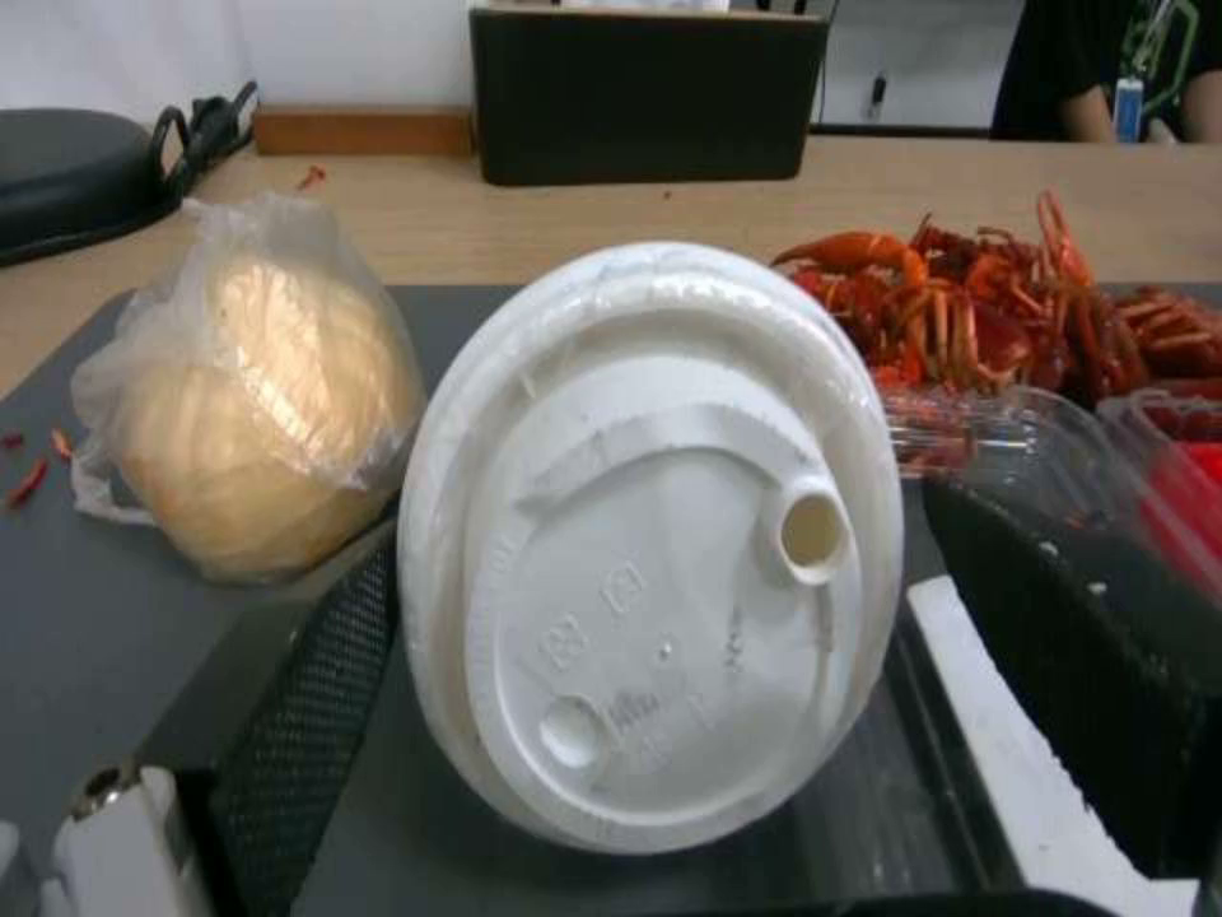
The white-lidded blue-white cup is roughly 3.2 in across.
The z-distance from the camera to the white-lidded blue-white cup is 3.6 in.
